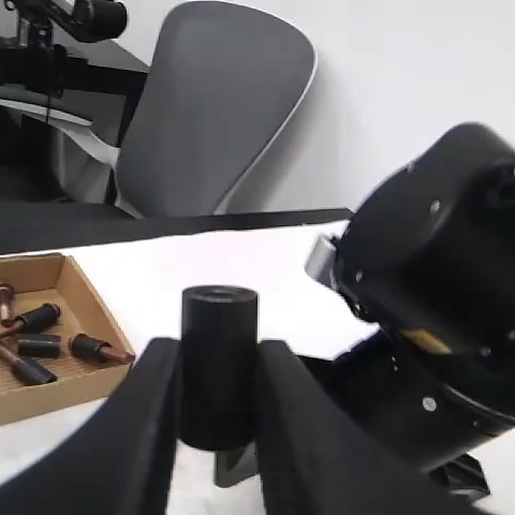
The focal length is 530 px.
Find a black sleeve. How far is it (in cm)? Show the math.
Pixel: (219, 322)
Opposite edges: (215, 451), (220, 286)
Size in pixels = √((220 - 215)² + (451 - 286)²) = 165 px
True size ≈ 3.4 cm
Distance from the camera = focal length × true size / size in pixels = 530 × 3.4 / 165 = 10.9 cm
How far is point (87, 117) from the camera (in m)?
1.290
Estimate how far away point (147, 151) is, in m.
1.219
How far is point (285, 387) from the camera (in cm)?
9.2
